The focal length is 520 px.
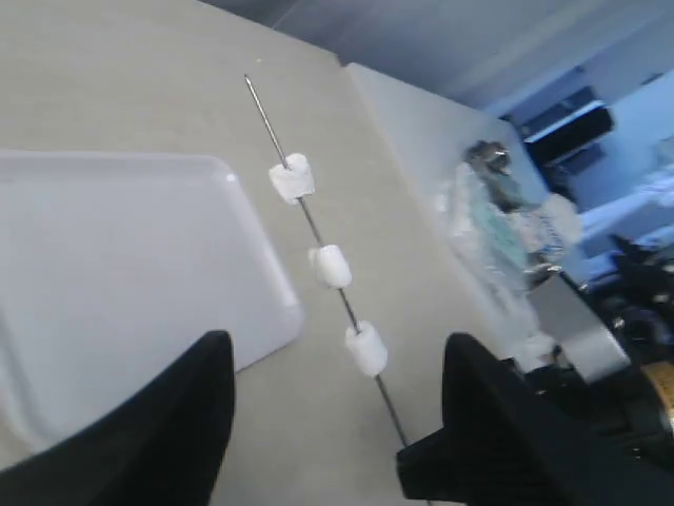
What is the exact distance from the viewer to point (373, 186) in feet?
2.62

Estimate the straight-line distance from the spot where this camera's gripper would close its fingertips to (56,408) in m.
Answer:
0.23

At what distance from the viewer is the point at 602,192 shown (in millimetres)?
5173

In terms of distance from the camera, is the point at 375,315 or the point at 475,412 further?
the point at 375,315

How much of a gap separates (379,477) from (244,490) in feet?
0.53

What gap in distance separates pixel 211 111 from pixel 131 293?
25.9cm

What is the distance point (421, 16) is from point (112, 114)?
92.1 centimetres

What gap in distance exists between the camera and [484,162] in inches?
49.05

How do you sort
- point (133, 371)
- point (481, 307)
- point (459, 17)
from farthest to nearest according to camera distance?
point (459, 17) > point (481, 307) > point (133, 371)

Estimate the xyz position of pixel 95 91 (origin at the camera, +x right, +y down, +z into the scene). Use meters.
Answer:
(-0.198, -0.114, 0.432)

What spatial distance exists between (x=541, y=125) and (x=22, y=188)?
527.6 cm

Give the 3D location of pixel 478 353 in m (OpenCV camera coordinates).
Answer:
(0.029, 0.025, 0.105)

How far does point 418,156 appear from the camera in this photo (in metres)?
1.02

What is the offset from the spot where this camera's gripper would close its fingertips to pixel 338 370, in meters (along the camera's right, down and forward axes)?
(0.001, 0.104, 0.380)

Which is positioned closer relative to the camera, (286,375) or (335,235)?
(286,375)

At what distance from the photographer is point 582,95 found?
4.89m

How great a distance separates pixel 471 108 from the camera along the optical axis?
1773 mm

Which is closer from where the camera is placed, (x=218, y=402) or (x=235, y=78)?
(x=218, y=402)

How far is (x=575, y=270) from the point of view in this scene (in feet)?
5.64

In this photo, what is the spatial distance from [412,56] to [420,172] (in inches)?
18.42

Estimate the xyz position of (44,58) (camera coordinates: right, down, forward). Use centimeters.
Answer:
(-22.7, -13.3, 40.8)

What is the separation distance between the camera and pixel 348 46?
113.6 cm

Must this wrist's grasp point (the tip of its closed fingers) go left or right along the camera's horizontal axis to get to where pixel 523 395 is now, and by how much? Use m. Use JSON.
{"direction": "right", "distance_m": 0.030}

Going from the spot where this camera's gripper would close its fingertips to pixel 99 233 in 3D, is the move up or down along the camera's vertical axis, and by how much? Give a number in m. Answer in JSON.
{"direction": "up", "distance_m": 0.029}

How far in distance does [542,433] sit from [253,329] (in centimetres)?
37.3

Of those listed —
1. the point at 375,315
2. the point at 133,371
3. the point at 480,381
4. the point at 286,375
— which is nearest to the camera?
the point at 480,381

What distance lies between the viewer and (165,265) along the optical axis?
393 millimetres
